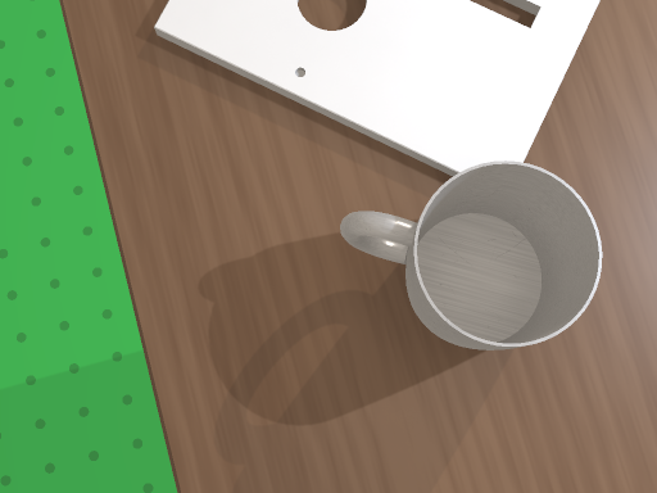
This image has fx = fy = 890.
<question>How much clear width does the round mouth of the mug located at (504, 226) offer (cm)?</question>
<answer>~7cm.</answer>
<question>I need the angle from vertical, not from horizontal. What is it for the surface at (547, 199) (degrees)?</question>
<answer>~1 degree.</answer>
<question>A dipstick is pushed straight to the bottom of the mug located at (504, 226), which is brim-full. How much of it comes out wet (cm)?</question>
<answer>~8cm.</answer>
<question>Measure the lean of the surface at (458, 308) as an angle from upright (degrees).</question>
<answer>~90 degrees.</answer>
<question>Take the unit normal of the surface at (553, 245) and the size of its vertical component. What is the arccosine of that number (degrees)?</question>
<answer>~86 degrees.</answer>
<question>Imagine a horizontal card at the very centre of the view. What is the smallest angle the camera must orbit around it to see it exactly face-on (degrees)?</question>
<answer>~9 degrees.</answer>
